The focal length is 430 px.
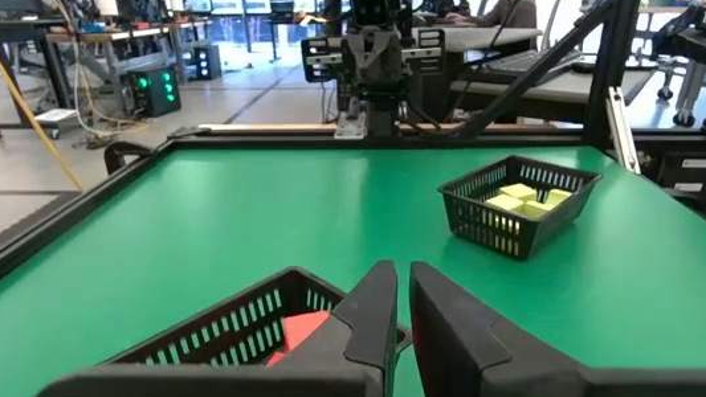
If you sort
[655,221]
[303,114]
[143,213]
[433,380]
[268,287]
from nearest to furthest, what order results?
[433,380] → [268,287] → [655,221] → [143,213] → [303,114]

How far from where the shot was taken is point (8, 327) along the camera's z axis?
0.340 m

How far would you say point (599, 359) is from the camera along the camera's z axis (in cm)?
29.2

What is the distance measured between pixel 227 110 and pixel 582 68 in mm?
4063

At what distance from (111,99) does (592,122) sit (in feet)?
16.073

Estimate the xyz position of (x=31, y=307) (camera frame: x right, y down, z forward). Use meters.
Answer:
(-0.273, 0.093, 0.362)

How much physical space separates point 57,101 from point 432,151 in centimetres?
480.2

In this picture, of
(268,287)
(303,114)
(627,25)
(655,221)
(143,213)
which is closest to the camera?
(268,287)

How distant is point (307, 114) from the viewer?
4.299m

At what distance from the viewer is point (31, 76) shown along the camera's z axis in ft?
14.623

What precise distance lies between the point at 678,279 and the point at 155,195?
1.955 ft

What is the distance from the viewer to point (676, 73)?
472.8 cm

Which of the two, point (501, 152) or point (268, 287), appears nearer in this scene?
point (268, 287)

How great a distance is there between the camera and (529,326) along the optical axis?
0.325 meters

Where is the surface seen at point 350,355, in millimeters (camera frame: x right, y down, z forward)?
(0, 23, 61)

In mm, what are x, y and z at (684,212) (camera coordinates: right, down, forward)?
(386, 16, 487)

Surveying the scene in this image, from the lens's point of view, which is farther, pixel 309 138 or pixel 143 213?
pixel 309 138

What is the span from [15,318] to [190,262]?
14.2 centimetres

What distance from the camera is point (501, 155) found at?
68.8 cm

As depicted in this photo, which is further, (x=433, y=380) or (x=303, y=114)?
(x=303, y=114)

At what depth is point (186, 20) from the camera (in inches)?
191.89

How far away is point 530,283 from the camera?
0.375 metres

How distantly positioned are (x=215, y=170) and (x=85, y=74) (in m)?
4.575
